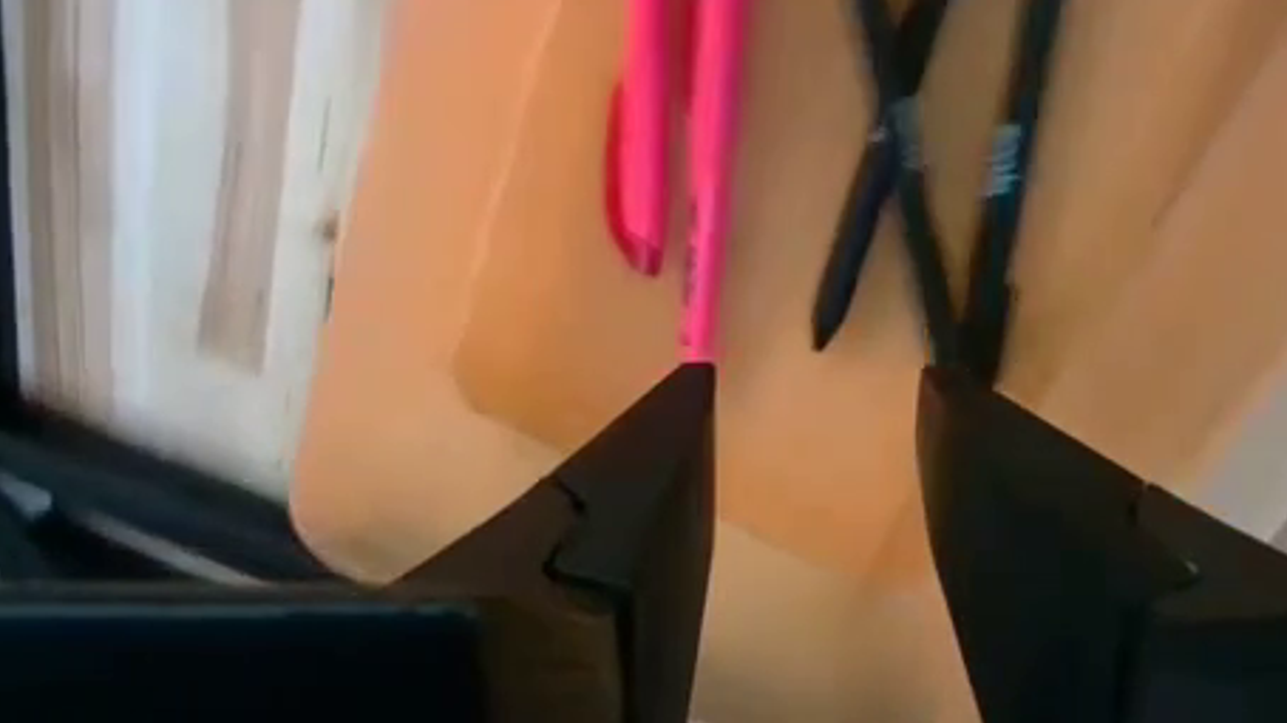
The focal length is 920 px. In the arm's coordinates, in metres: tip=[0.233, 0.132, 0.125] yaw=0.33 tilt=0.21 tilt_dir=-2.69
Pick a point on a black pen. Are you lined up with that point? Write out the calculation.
Black pen: pixel (1010, 160)
Spot straight below the gripper: (898, 139)
Offset right in the image ~ 0.027 m
Offset up in the image ~ -0.005 m
Image right, in the arm's axes = (cos(yaw), sin(yaw)) = (cos(0.33), sin(0.33)) = (0.946, 0.324)
Image up, in the arm's axes = (-sin(yaw), cos(yaw)) = (-0.324, 0.946)
Move = offset right * image right + offset up * image up = 0.027 * (0.946, 0.324) + (-0.005) * (-0.324, 0.946) = (0.027, 0.004) m
Target = tip + move = (0.233, 0.132) + (0.027, 0.004) = (0.260, 0.136) m
Length of the move = sqrt(0.027**2 + 0.004**2) = 0.027 m
Lined up (within 0.02 m)? 0.027 >= 0.02, so no
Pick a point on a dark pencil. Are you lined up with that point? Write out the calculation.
Dark pencil: pixel (897, 114)
Spot straight below the gripper: (898, 139)
Offset right in the image ~ -0.001 m
Offset up in the image ~ 0.006 m
Image right, in the arm's axes = (cos(yaw), sin(yaw)) = (cos(0.33), sin(0.33)) = (0.946, 0.324)
Image up, in the arm's axes = (-sin(yaw), cos(yaw)) = (-0.324, 0.946)
Move = offset right * image right + offset up * image up = -0.001 * (0.946, 0.324) + 0.006 * (-0.324, 0.946) = (-0.003, 0.005) m
Target = tip + move = (0.233, 0.132) + (-0.003, 0.005) = (0.230, 0.137) m
Length of the move = sqrt((-0.003)**2 + 0.005**2) = 0.006 m
Lined up (within 0.02 m)? 0.006 < 0.02, so yes
